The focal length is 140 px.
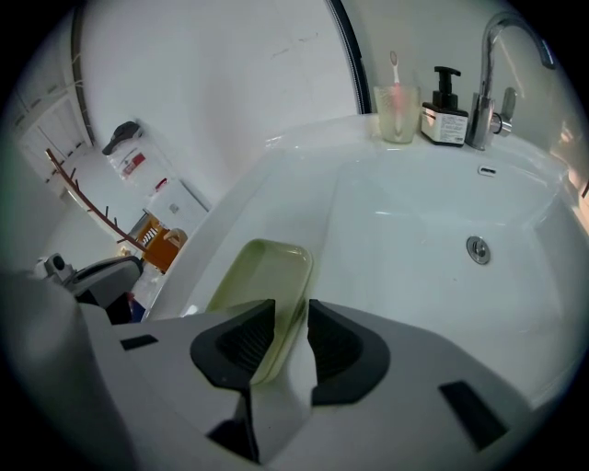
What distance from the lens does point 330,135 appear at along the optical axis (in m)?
0.270

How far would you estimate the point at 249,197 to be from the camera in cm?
23.7

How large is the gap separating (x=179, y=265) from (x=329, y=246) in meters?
0.201

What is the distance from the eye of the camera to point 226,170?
0.553m

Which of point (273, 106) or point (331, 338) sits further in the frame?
point (273, 106)

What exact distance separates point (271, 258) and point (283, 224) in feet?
0.160

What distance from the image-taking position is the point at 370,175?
21.0 cm

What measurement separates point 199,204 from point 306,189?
3.332 ft

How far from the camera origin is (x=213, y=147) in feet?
1.520

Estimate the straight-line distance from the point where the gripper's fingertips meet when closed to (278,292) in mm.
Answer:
17

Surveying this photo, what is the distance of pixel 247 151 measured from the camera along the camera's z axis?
0.434m

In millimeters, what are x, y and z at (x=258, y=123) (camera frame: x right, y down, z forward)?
(-108, -321, 338)

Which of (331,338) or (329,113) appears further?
(329,113)

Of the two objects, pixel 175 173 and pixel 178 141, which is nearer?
pixel 178 141

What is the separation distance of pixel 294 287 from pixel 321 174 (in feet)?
0.624

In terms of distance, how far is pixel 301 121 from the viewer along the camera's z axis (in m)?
0.300

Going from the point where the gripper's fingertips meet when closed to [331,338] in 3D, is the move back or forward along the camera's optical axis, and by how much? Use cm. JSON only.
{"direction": "back", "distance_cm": 3.6}

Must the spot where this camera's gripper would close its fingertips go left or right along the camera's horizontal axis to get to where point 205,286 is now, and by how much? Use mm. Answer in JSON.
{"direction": "left", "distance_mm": 92}

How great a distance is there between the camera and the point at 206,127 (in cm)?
38.9

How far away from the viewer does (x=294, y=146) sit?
1.049ft

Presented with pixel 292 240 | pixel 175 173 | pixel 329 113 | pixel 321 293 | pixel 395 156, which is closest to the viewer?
pixel 321 293

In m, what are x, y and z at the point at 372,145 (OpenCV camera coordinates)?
(0.147, -0.167, 0.220)

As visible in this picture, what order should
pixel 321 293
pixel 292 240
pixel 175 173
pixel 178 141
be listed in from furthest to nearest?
pixel 175 173 → pixel 178 141 → pixel 292 240 → pixel 321 293

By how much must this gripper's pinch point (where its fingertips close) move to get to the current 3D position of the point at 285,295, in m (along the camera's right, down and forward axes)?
(-0.001, 0.003, 0.011)

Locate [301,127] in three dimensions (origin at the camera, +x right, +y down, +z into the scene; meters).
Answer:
(0.016, -0.274, 0.309)

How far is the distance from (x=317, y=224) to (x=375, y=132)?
9.42 inches

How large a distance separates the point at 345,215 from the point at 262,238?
0.339ft
